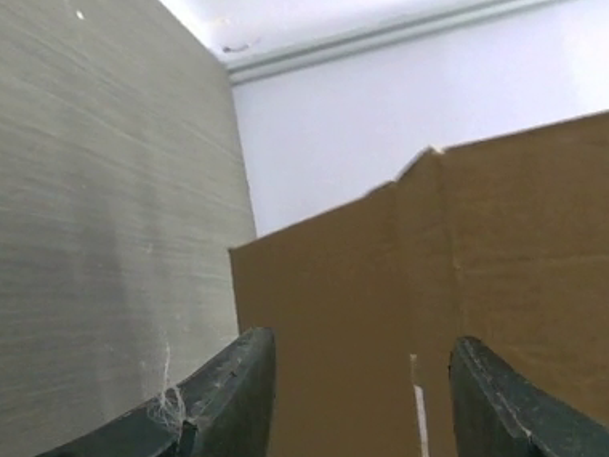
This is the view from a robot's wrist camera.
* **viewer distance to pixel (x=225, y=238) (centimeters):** 79.7
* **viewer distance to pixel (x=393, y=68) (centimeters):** 95.9
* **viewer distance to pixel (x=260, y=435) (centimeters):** 12.8
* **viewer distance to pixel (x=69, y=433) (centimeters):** 42.3
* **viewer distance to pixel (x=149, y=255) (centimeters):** 59.6
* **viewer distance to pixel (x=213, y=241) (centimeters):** 75.8
